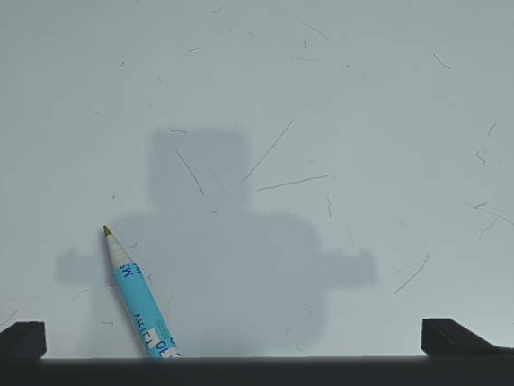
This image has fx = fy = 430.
Operator: The gripper needs to line up with the marker at (140, 302); what side-to-side move does that take? Tell me briefly.
Robot: Estimate: 4.8 cm to the left.
Operator: Tell me the along-axis distance from the gripper's tips to the marker at (140, 302). Tell me briefly.
Robot: 10.0 cm in the pointing direction.
Operator: Pixel (30, 85), left of the hand or right of it? Tell me briefly.
Robot: left
Operator: Is pixel (408, 213) or pixel (455, 40) nearer my end effector? Answer in a sentence.
Robot: The answer is pixel (408, 213).
